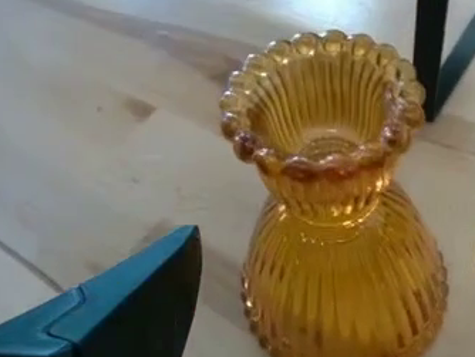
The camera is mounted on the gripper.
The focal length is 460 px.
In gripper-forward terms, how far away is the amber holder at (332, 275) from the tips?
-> 0.8 centimeters
